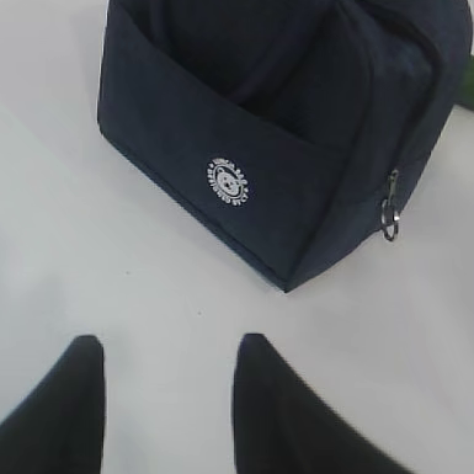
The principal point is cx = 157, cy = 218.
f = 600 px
Could you estimate the x, y, z coordinates of the round white logo relative to the camera? I'd like them in inches, and the axes are x right, y up, z backward. -> (1.7, 1.0, -15.1)
